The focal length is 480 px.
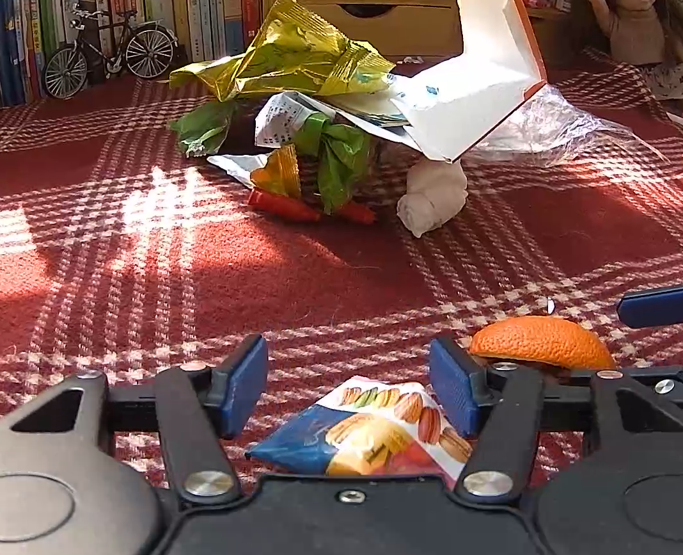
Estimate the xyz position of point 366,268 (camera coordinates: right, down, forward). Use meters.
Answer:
(0.013, -0.005, 0.258)

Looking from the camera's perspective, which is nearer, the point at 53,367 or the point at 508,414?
the point at 508,414

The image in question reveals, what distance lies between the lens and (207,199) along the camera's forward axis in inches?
11.63

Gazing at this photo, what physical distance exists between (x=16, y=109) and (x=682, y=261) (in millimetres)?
651

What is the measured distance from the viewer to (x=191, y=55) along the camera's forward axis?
1.794ft

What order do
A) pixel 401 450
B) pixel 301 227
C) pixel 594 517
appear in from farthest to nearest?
pixel 301 227 → pixel 401 450 → pixel 594 517

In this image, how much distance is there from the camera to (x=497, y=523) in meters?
0.053

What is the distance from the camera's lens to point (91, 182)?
313 mm

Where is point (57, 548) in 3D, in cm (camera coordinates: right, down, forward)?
(-3.4, 3.4, 4.4)

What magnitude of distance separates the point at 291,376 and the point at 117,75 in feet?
1.596

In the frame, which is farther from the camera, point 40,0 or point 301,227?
point 40,0

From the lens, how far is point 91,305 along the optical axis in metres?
0.222

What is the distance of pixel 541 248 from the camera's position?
0.907 ft

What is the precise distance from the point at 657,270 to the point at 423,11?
453mm

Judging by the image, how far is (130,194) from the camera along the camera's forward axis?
0.299 meters

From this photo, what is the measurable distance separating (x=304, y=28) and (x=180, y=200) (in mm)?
137

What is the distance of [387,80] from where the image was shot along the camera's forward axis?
0.322 m

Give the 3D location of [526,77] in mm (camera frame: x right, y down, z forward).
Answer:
(116, -122, 263)

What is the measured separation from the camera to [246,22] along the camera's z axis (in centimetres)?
51.6

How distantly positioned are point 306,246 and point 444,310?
86mm

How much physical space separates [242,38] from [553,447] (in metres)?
0.557

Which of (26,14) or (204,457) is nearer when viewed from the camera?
(204,457)

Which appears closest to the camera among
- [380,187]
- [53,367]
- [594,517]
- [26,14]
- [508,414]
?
[594,517]
